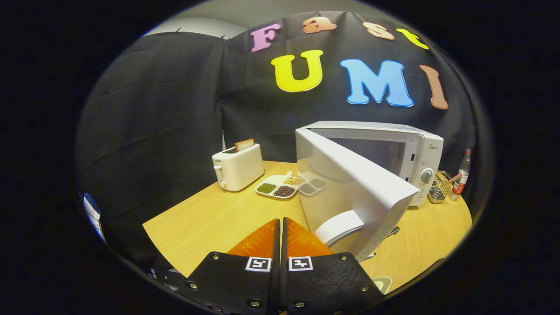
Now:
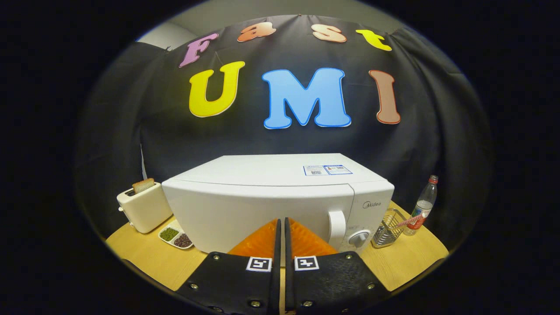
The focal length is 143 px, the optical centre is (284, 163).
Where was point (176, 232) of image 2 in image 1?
[274, 186]
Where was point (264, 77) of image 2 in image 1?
[342, 63]
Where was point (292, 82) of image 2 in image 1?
[366, 69]
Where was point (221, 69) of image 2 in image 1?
[302, 55]
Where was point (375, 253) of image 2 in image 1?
[431, 207]
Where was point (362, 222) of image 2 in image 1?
[429, 160]
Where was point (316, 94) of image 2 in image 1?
[385, 80]
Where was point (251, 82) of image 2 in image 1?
[330, 67]
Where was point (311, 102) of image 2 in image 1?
[383, 85]
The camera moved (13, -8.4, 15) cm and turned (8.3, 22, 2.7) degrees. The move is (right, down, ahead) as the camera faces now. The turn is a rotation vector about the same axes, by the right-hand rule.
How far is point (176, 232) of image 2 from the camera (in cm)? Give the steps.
Same point in image 1: (274, 186)
Lens distortion: too large to triangulate
Depth ~ 31.7 cm
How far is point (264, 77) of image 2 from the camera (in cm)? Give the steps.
Same point in image 1: (342, 63)
Lens distortion: too large to triangulate
Depth ~ 50.0 cm
